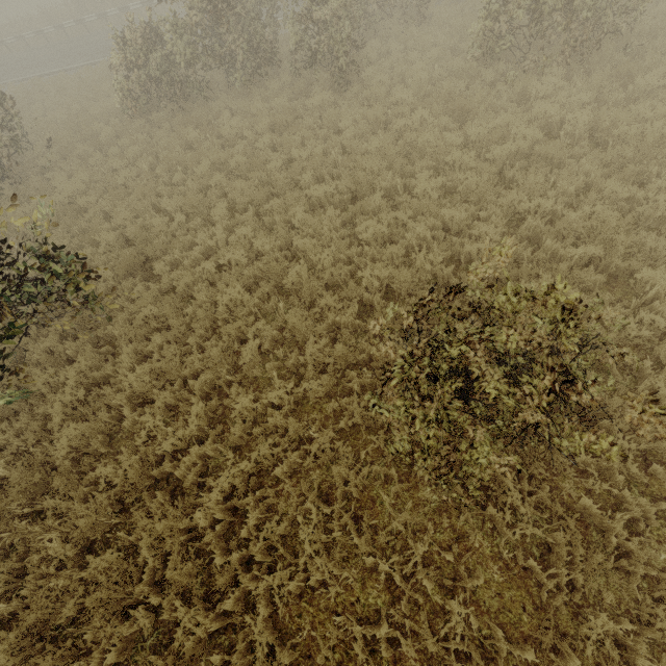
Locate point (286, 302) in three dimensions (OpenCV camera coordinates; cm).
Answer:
(-94, -62, 678)

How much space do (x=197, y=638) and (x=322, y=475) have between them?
229 cm

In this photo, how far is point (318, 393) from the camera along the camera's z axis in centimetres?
510

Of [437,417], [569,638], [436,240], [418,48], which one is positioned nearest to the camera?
[437,417]

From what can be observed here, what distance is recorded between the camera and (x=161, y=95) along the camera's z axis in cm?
1265

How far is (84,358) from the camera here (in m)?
6.54

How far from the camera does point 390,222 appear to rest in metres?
6.62

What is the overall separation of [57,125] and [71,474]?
16005 mm

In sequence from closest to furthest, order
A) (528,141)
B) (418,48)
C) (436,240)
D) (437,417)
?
(437,417), (436,240), (528,141), (418,48)

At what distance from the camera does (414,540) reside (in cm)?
417

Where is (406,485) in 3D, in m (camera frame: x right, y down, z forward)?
(1.00, 2.07, 4.52)

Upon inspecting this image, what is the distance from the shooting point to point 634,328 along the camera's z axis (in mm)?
4566

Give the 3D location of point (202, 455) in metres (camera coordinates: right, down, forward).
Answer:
(-2.05, 1.92, 5.22)

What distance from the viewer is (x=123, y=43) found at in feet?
38.7

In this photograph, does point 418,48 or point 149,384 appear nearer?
point 149,384

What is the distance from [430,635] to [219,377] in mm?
4708

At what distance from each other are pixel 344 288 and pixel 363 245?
1339 mm

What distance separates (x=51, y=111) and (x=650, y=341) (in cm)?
2385

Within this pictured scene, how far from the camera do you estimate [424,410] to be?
2.37 meters

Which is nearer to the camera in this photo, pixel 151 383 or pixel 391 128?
pixel 151 383

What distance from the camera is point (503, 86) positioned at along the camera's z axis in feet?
29.2

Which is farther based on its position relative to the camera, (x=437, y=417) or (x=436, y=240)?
(x=436, y=240)
